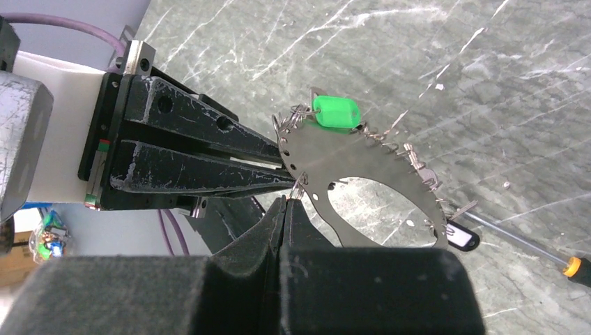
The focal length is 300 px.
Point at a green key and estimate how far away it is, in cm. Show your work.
Location: (339, 115)
Endpoints: (335, 127), (337, 97)
Apparent span = √((337 − 335)² + (127 − 97)²) = 30 px
True span ≈ 1.6 cm
Depth = focal length × true span ÷ apparent span = 300 × 1.6 ÷ 30 = 16.0 cm
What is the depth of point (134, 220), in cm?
57.9
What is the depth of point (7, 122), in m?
0.081
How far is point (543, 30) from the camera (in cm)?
26.0
